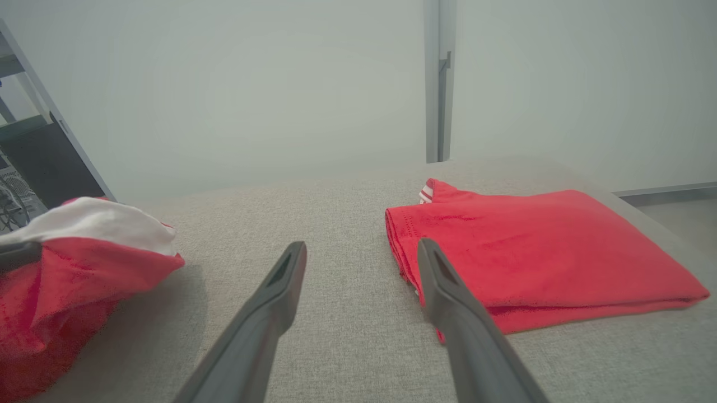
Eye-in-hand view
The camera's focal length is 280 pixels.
the dark rack at (x=51, y=163) camera depth (metres) ... 1.27
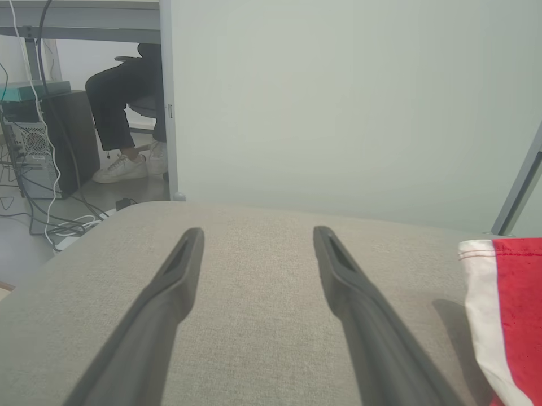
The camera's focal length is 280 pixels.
the surface at (x=71, y=69) camera depth (metres) ... 2.70
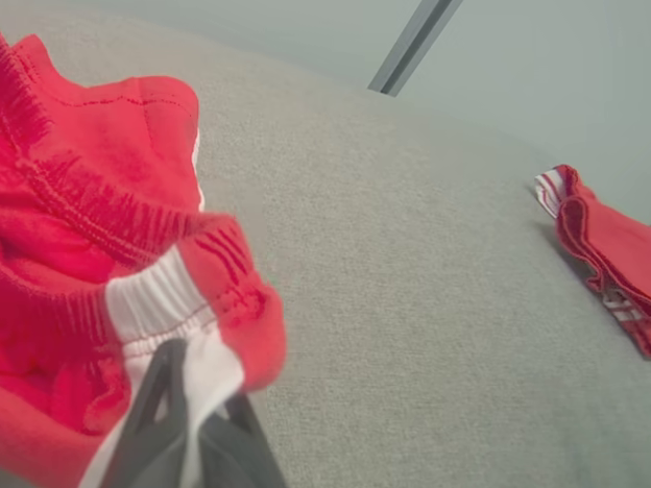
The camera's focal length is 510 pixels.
the surface at (x=427, y=227) camera depth (metres) ... 0.37
